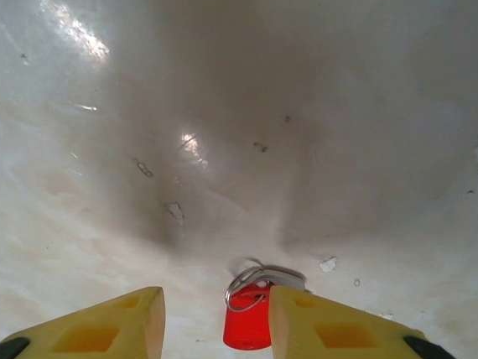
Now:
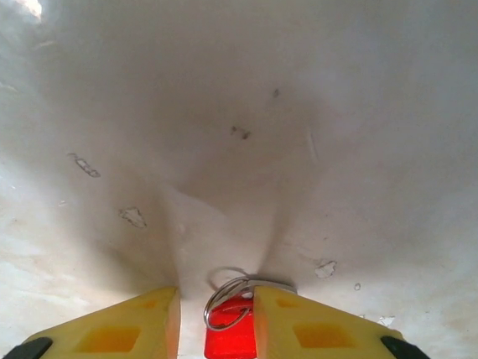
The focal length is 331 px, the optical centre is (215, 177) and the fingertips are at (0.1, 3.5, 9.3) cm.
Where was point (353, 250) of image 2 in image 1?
[351, 248]
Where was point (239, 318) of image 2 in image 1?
[253, 304]
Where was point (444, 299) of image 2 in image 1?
[436, 299]
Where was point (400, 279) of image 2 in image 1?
[395, 278]
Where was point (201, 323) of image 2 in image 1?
[221, 309]
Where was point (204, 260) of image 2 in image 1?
[227, 249]
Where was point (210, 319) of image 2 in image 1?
[229, 305]
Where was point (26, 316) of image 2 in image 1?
[78, 293]
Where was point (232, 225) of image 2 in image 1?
[251, 220]
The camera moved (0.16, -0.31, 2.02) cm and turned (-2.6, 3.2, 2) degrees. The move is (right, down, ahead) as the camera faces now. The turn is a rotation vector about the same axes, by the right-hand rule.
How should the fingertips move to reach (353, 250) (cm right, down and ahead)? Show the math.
Match in image 1: (351, 248)
Lens distortion: small
Without the rotation = (351, 248) rotated by (2.6, -3.2, -2) degrees = (331, 227)
Shift in y = 227 - 250 = -23 px
Pixels from centre = 227 - 177 = 50 px
Depth = (focal length * move down - pixels from centre * move ahead) / shift = (331 * (-0.31) - 50 * 2.02) / (-23) = (-102.61 - 101) / (-23) = -203.61 / (-23) = 8.9 cm
Right of the camera = (x - centre x) * depth / focal length = (353 - 215) * 8.9 / 331 = 3.7 cm
Down from the camera = (y - centre y) * depth / focal length = (250 - 177) * 8.9 / 331 = 2.0 cm
From the fingertips = (right, down, depth) - fingertips = (3.7, 2.0, 8.9) - (0.1, 3.5, 9.3) = (3.6, -1.5, -0.4) cm
Between the fingers? maybe
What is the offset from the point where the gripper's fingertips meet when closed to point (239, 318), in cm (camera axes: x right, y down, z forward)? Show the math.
Match in image 1: (253, 304)
Lens distortion: small
Without the rotation = (253, 304) rotated by (2.6, -3.2, -2) degrees = (238, 285)
Shift in y = 285 - 318 = -33 px
Pixels from centre = 285 - 177 = 108 px
Depth = (focal length * move down - pixels from centre * move ahead) / shift = (331 * (-0.31) - 108 * 2.02) / (-33) = (-102.61 - 218.16) / (-33) = -320.77 / (-33) = 9.7 cm
Right of the camera = (x - centre x) * depth / focal length = (239 - 215) * 9.7 / 331 = 0.7 cm
Down from the camera = (y - centre y) * depth / focal length = (318 - 177) * 9.7 / 331 = 4.1 cm
From the fingertips = (right, down, depth) - fingertips = (0.7, 4.1, 9.7) - (0.1, 3.5, 9.3) = (0.6, 0.6, 0.4) cm
Between the fingers? yes
